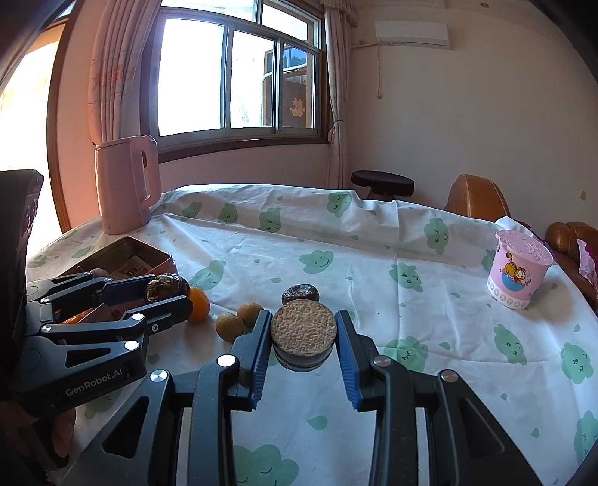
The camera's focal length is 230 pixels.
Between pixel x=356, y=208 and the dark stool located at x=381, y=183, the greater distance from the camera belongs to the dark stool located at x=381, y=183.
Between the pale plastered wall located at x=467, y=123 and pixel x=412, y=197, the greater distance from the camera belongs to pixel x=412, y=197.
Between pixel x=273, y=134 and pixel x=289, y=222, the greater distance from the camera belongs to pixel x=273, y=134.
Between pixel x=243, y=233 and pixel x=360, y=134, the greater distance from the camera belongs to pixel x=360, y=134.
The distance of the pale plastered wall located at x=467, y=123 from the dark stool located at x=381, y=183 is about 1.2 meters.
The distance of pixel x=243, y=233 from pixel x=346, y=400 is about 0.3 meters.
